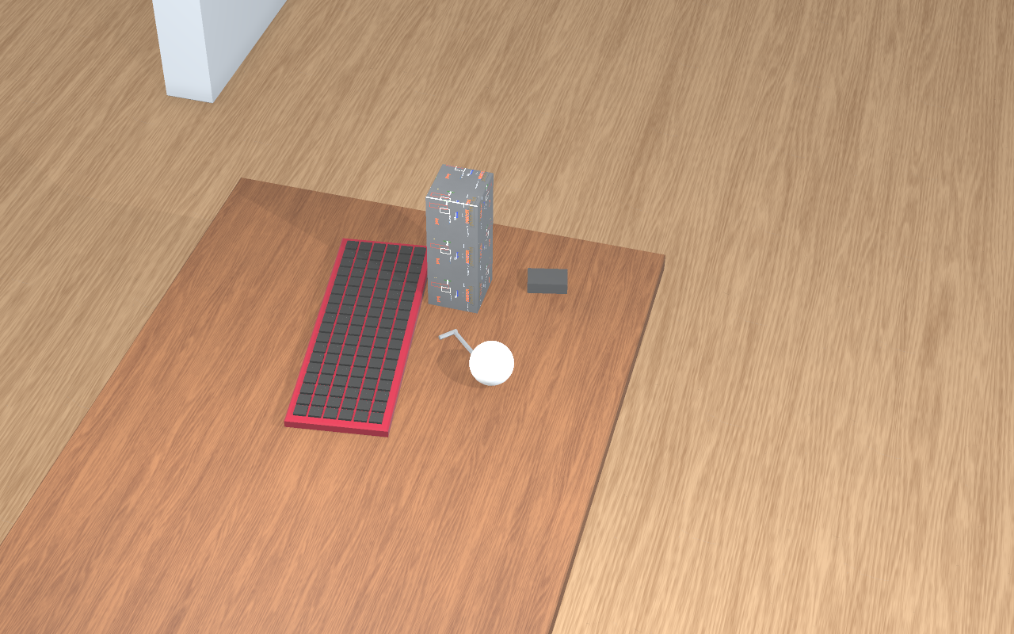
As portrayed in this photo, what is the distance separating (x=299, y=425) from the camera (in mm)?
1973

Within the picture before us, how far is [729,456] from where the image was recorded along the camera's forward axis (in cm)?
279.3

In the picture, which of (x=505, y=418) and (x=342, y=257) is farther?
(x=342, y=257)

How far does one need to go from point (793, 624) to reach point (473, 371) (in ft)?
2.71

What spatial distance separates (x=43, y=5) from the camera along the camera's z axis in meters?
3.86

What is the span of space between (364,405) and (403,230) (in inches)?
14.46

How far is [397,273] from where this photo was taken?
2.17 meters

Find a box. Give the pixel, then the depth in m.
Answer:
(459, 238), 2.060 m

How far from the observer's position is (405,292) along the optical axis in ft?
7.03

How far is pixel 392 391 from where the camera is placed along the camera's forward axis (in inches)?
79.11

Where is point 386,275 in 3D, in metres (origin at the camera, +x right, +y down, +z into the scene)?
(-0.163, -0.056, 2.169)

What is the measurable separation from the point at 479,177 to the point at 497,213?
4.026 feet

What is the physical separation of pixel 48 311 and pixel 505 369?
1357 mm

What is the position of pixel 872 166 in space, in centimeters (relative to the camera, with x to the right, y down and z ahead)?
(78.3, -32.3, 342.6)

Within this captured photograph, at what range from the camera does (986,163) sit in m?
3.44

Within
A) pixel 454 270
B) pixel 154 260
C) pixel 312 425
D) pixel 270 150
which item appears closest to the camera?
pixel 312 425

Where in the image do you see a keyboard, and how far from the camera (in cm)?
(360, 339), 207.4 cm

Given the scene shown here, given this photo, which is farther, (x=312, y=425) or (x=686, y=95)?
(x=686, y=95)

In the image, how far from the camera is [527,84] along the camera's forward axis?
3.64m
